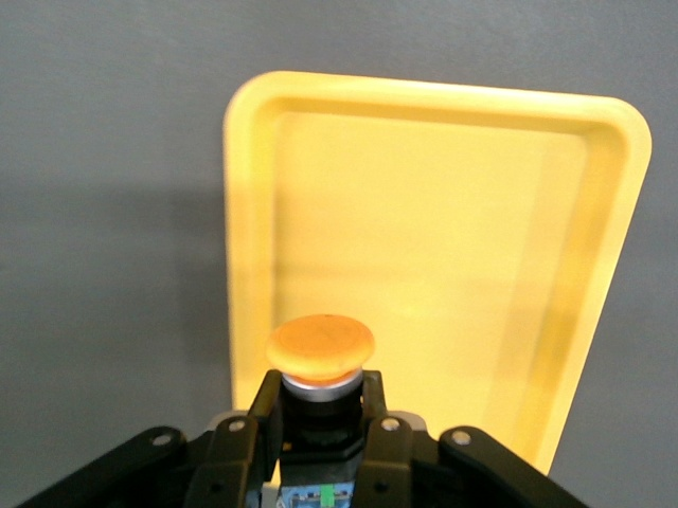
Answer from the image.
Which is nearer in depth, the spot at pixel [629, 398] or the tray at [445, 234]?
The tray at [445, 234].
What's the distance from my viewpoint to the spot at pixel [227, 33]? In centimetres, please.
Around 25.9 cm.
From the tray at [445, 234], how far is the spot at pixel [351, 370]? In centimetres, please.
Around 18.3 cm.
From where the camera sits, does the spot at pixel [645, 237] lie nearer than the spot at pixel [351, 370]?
Nope.
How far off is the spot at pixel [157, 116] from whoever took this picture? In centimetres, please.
Around 27.7 cm.
